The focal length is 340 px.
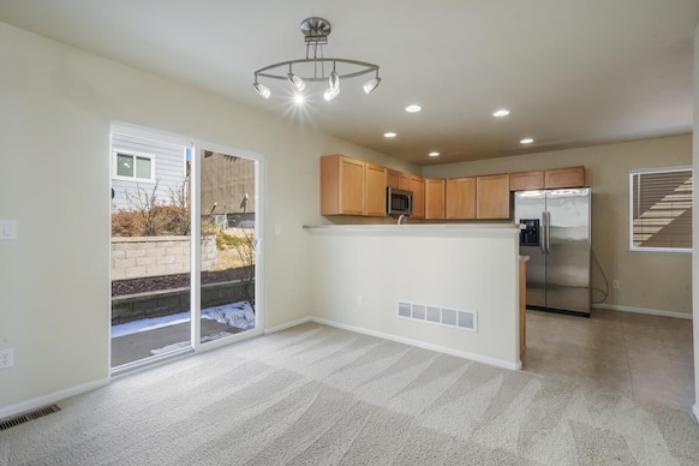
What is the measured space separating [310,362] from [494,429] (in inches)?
62.6

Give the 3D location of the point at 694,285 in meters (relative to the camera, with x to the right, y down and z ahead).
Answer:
(2.21, 0.33, 2.25)

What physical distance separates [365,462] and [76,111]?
9.98 ft

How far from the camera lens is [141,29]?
2.22 metres

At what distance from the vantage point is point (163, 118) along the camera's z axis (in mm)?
2982

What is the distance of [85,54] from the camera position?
250cm

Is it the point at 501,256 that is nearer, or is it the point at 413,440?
the point at 413,440

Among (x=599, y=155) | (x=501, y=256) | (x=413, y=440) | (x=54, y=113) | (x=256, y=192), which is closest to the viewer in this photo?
(x=413, y=440)

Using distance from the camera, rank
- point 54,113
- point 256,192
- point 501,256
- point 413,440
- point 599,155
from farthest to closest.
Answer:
point 599,155, point 256,192, point 501,256, point 54,113, point 413,440

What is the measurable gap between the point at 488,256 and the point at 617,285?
11.4 ft

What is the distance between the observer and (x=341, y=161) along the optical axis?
4.50 m

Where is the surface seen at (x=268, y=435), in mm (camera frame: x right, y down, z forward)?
(-481, 1197, 2034)

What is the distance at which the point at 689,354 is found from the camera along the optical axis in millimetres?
3375

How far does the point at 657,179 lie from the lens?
4.98m

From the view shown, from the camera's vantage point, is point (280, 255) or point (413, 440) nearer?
point (413, 440)

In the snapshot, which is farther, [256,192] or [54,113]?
[256,192]

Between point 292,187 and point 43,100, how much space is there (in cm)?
240

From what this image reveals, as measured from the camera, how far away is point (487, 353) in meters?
3.18

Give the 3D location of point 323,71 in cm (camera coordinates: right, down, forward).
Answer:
(-21, -132, 279)

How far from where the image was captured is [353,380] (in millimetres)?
2766

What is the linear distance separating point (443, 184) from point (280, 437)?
527cm

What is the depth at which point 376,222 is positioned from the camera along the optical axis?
580 centimetres

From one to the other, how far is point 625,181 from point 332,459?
5647 millimetres
